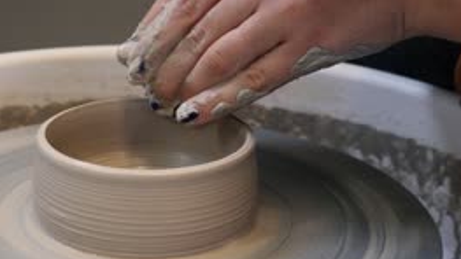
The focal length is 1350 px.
camera range to the wet clay cylinder	67 cm
spatial distance the wet clay cylinder @ [142, 182] to the surface at [372, 198]	15 cm
the rim of clay pot depth from viewpoint	67 cm
the surface at [372, 198] camera depth	76 cm
farther object (the surface at [435, 123] | the surface at [244, 200])	The surface at [435, 123]
camera depth of the surface at [267, 62]	70 cm
